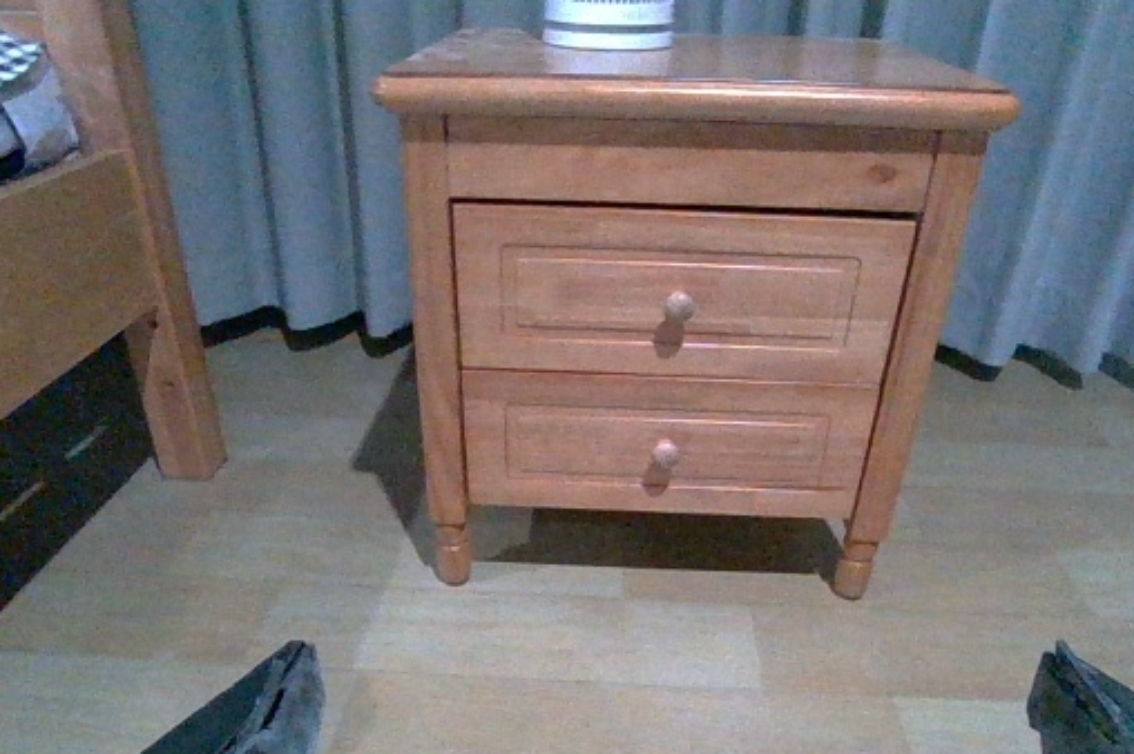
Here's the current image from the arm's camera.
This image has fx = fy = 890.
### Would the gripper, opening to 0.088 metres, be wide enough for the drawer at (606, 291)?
no

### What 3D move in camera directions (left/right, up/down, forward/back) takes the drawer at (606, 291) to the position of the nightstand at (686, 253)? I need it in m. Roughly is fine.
right: 0.06 metres, up: 0.03 metres and back: 0.02 metres

